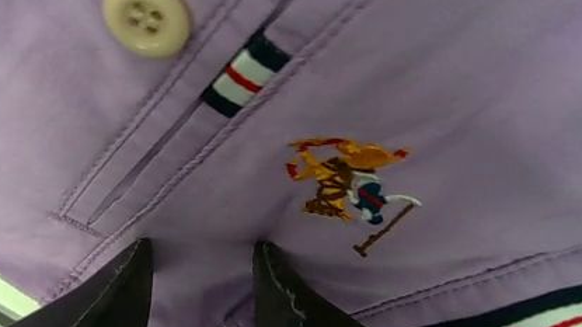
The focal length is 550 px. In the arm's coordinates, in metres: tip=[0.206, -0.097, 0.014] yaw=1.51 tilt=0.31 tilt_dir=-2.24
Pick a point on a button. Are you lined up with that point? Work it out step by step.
Button: pixel (146, 16)
Where the gripper would land: (203, 254)
Error right in the image ≈ -0.008 m
Error up in the image ≈ 0.068 m
Image right, in the arm's axes = (cos(yaw), sin(yaw)) = (cos(1.51), sin(1.51)) = (0.061, 0.998)
Image up, in the arm's axes = (-sin(yaw), cos(yaw)) = (-0.998, 0.061)
Move = error right · image right + error up · image up = -0.008 · (0.061, 0.998) + 0.068 · (-0.998, 0.061) = (-0.068, -0.004) m
New position = tip + move = (0.206, -0.097) + (-0.068, -0.004) = (0.138, -0.101) m
Distance to move = √((-0.068)² + (-0.004)²) = 0.068 m
Lined up (within 0.02 m)? 0.068 ≥ 0.02, so no
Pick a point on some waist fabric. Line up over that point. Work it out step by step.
Waist fabric: pixel (408, 17)
Where the gripper would land: (203, 254)
Error right in the image ≈ 0.039 m
Error up in the image ≈ 0.072 m
Image right, in the arm's axes = (cos(yaw), sin(yaw)) = (cos(1.51), sin(1.51)) = (0.061, 0.998)
Image up, in the arm's axes = (-sin(yaw), cos(yaw)) = (-0.998, 0.061)
Move = error right · image right + error up · image up = 0.039 · (0.061, 0.998) + 0.072 · (-0.998, 0.061) = (-0.069, 0.043) m
New position = tip + move = (0.206, -0.097) + (-0.069, 0.043) = (0.137, -0.054) m
Distance to move = √((-0.069)² + 0.043²) = 0.081 m
Already lined up (within 0.02 m)? 0.081 ≥ 0.02, so no
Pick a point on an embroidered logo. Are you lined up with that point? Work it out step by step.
Embroidered logo: pixel (352, 178)
Where the gripper would land: (203, 254)
Error right in the image ≈ 0.035 m
Error up in the image ≈ 0.034 m
Image right, in the arm's axes = (cos(yaw), sin(yaw)) = (cos(1.51), sin(1.51)) = (0.061, 0.998)
Image up, in the arm's axes = (-sin(yaw), cos(yaw)) = (-0.998, 0.061)
Move = error right · image right + error up · image up = 0.035 · (0.061, 0.998) + 0.034 · (-0.998, 0.061) = (-0.032, 0.037) m
New position = tip + move = (0.206, -0.097) + (-0.032, 0.037) = (0.174, -0.060) m
Distance to move = √((-0.032)² + 0.037²) = 0.049 m
Lined up (within 0.02 m)? 0.049 ≥ 0.02, so no
